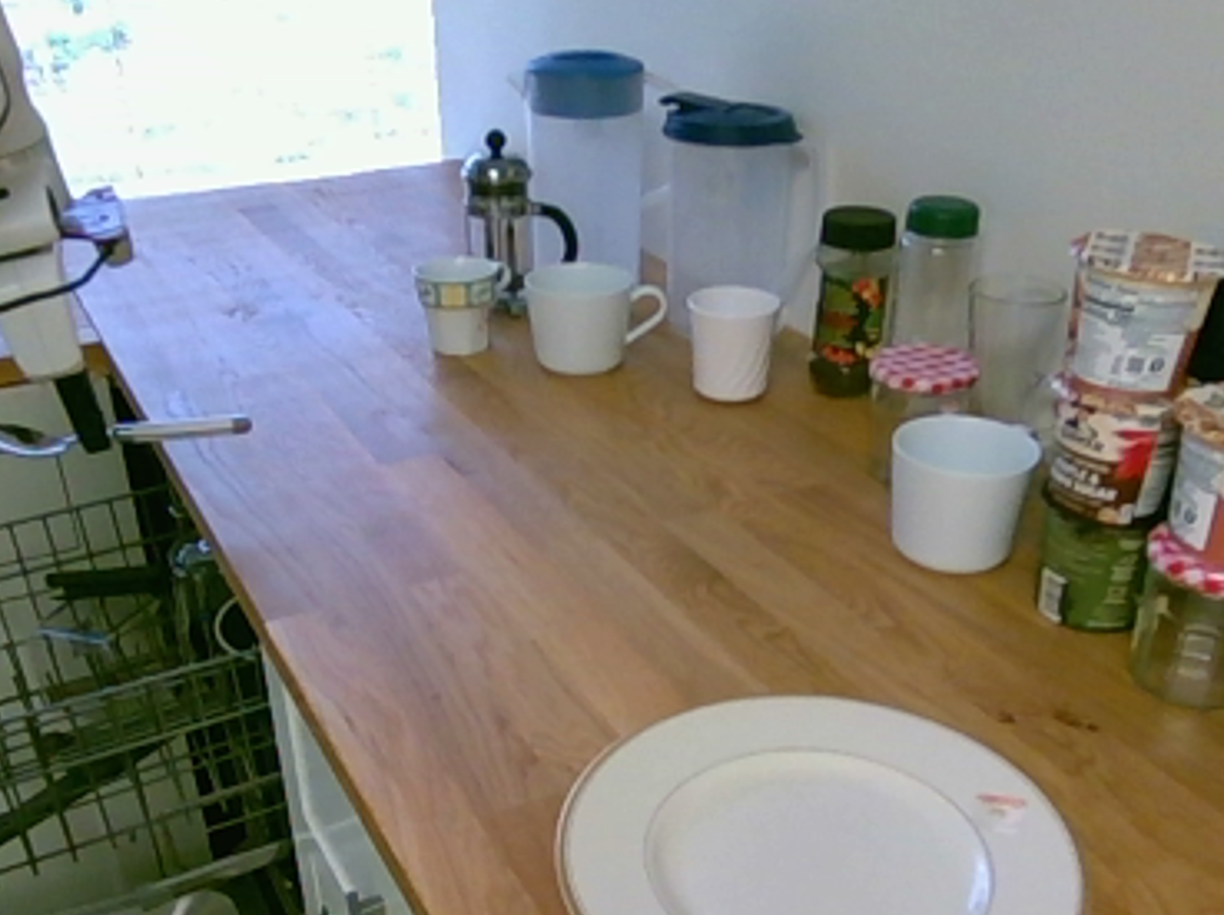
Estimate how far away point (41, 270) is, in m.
0.787
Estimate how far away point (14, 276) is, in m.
0.783
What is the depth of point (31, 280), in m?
0.785
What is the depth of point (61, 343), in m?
0.806
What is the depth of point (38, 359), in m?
0.806
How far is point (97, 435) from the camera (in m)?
0.940
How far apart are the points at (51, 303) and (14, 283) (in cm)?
2.3
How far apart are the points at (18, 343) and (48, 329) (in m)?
0.020
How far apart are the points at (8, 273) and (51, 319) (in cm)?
3.5
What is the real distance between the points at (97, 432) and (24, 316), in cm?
15.6
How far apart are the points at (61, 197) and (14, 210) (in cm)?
5.2
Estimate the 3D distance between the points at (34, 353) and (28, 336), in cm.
1.1
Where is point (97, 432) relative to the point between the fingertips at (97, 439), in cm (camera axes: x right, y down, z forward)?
0.6, -0.3, -1.4
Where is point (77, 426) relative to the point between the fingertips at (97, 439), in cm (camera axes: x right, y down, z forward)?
-0.5, -0.6, -2.4
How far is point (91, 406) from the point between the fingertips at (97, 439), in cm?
3.7
